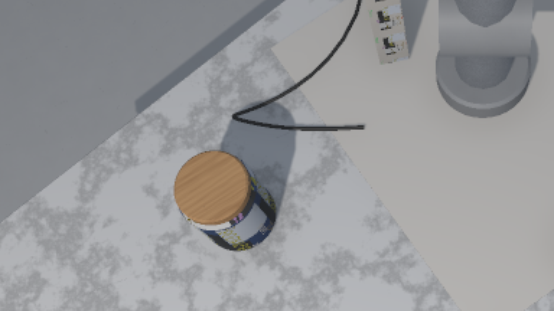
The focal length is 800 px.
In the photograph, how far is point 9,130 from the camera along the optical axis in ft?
6.693

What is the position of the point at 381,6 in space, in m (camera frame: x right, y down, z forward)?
(0.112, -0.160, 0.860)

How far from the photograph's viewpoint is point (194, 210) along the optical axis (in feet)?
2.768

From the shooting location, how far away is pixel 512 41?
78.0cm

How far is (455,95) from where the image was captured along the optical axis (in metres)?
0.909

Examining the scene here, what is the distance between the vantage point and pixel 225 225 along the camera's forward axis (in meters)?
0.849

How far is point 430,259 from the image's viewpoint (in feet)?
2.901

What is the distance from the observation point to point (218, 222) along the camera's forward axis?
2.753 ft

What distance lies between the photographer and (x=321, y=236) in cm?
92.6

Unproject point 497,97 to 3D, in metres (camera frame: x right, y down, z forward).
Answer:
(0.251, -0.068, 0.897)

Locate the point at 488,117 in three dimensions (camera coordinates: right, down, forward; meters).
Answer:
(0.248, -0.046, 0.922)

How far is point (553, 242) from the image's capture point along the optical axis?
0.858 meters
